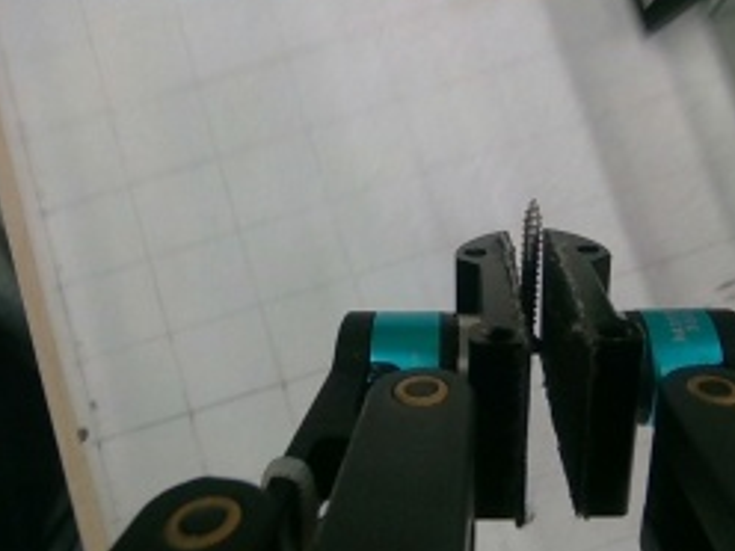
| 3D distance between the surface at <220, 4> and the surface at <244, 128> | 0.035 meters |
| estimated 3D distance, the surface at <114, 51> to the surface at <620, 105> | 0.131 meters |
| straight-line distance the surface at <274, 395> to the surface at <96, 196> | 0.068 meters |
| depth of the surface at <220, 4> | 0.173 meters |
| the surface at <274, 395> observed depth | 0.161 meters |
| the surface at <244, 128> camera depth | 0.169 meters |
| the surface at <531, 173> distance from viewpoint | 0.156 meters |
